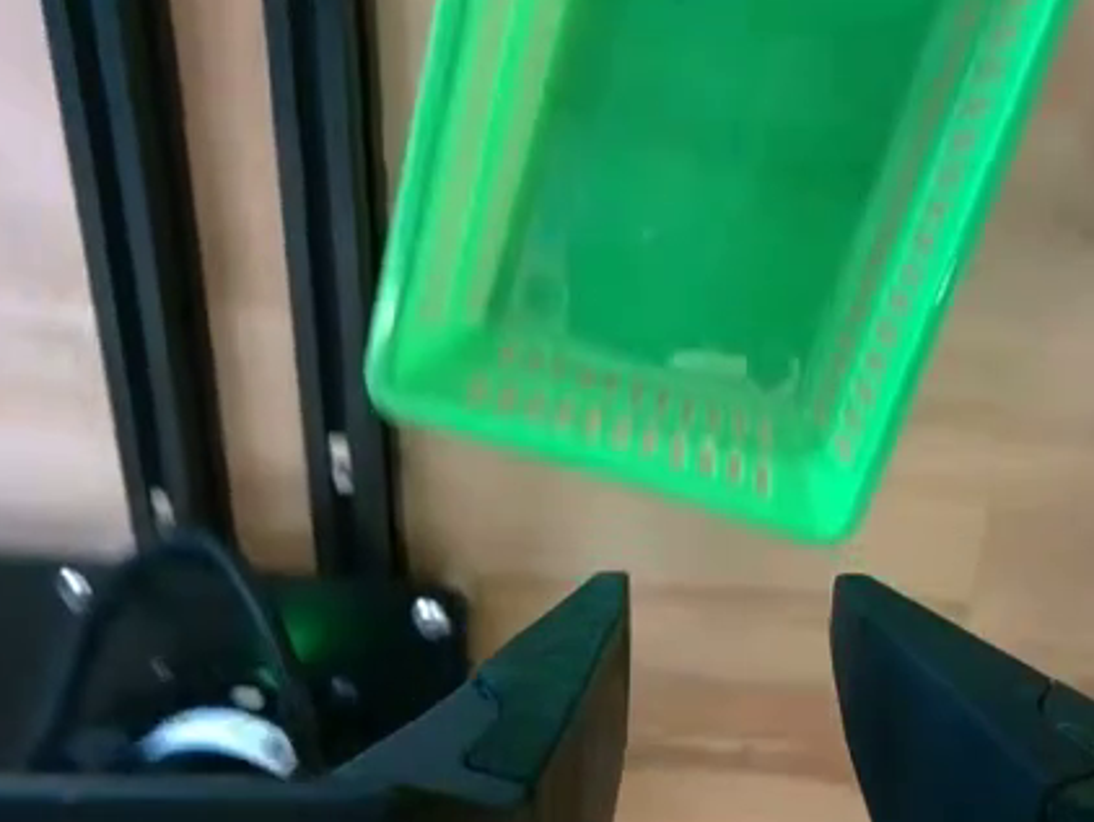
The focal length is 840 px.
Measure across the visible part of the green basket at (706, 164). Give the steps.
Physical size ≈ 12.2 cm
Opposite edges: (414, 112), (958, 275)
Size in the image = √((958 - 414)² + (275 - 112)²) = 568 px
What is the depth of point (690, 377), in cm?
23.7
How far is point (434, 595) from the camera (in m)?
0.240
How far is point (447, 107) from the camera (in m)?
0.185
